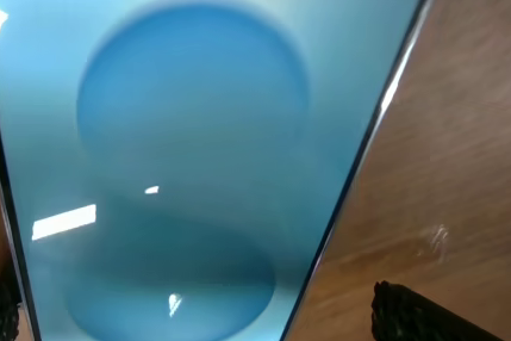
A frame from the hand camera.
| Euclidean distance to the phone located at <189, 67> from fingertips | 6.0 cm |
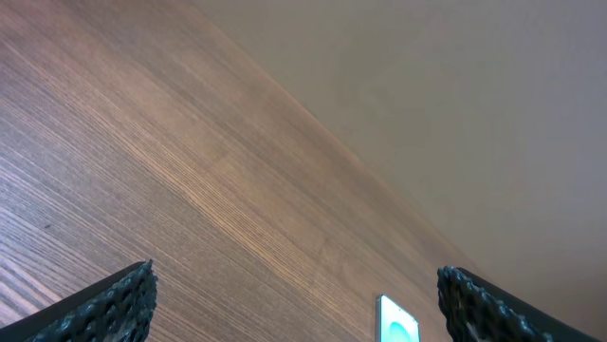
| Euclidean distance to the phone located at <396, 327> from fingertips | 32.7 cm |
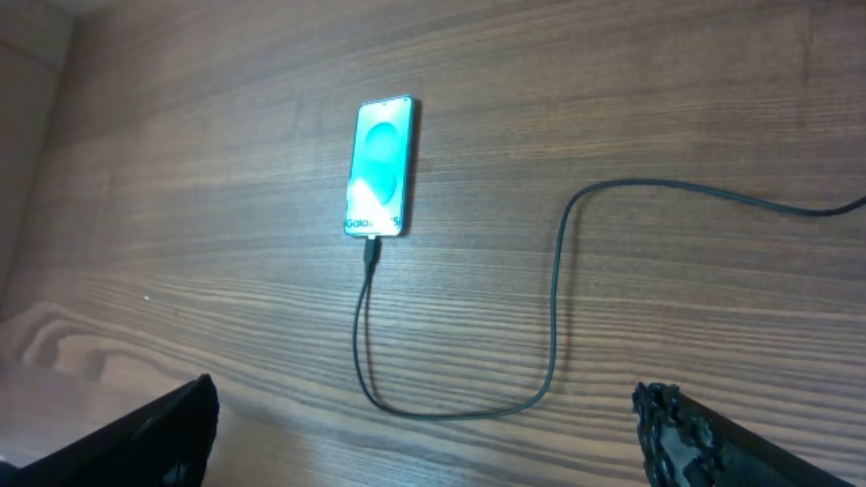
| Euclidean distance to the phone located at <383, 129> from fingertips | 39.3 cm |
